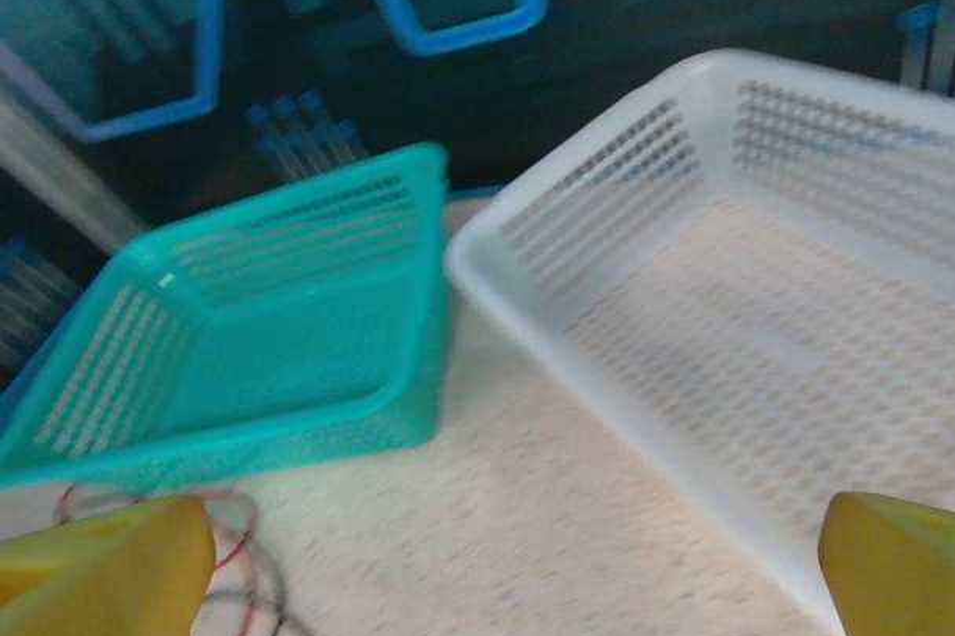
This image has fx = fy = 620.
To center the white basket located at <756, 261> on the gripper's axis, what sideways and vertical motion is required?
Move 17.8 cm right and 9.9 cm down.

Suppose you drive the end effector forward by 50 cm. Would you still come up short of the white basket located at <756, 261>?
Nope.

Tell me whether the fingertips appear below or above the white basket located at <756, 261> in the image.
In the image, the fingertips are below the white basket located at <756, 261>.

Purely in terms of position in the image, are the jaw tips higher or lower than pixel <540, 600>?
In the image, the jaw tips appear higher than pixel <540, 600>.

